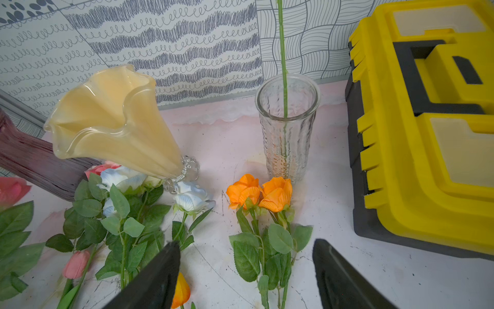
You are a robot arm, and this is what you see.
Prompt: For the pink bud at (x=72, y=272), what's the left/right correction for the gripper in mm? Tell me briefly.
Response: I'd say 318 millimeters to the left.

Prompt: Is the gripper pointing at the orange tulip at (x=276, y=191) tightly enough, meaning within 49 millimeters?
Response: No.

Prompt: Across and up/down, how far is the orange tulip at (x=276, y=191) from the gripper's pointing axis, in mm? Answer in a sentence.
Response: The gripper should go 54 millimeters to the right and 105 millimeters down.

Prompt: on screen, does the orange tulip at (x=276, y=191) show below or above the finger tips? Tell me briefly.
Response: In the 2D image, the orange tulip at (x=276, y=191) is above the finger tips.

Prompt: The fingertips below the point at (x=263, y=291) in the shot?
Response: No.

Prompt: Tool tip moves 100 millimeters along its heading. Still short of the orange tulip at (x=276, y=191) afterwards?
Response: Yes.

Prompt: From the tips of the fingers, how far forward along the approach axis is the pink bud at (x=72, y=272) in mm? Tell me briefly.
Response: Something like 127 millimeters.

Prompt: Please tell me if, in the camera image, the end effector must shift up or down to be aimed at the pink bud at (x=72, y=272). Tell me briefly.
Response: Down.

